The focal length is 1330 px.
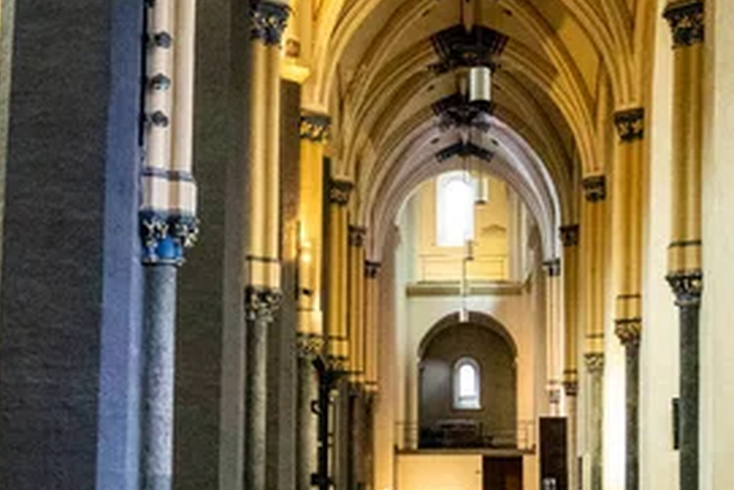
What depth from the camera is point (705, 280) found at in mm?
13266

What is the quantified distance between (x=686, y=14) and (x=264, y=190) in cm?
484

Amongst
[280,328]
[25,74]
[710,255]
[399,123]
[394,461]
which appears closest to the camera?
[25,74]

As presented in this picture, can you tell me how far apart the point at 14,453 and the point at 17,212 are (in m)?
1.40

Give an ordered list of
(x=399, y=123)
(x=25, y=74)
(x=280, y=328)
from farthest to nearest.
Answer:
(x=399, y=123), (x=280, y=328), (x=25, y=74)

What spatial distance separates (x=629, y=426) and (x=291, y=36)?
23.7 ft

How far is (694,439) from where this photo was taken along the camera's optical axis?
1357cm

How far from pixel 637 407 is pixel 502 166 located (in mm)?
18931

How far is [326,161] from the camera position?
79.9 ft

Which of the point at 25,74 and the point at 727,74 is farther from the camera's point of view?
the point at 727,74

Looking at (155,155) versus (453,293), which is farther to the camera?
(453,293)

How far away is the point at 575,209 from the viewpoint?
94.0 ft

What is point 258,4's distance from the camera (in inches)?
544

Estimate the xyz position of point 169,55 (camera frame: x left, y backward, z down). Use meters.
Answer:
(1.30, -8.99, -1.25)

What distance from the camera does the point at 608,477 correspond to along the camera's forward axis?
68.0 feet

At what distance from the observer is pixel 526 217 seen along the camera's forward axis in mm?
40859

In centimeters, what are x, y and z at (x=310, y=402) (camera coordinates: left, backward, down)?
(85, -1994, 236)

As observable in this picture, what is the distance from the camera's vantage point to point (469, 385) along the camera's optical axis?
43661 mm

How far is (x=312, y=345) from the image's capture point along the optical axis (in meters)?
20.3

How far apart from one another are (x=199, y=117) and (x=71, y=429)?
5.47 metres

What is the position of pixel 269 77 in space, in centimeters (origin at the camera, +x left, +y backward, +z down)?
(100, -1393, -173)

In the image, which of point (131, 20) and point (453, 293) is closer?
point (131, 20)

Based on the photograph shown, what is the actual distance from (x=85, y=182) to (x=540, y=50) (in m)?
18.7
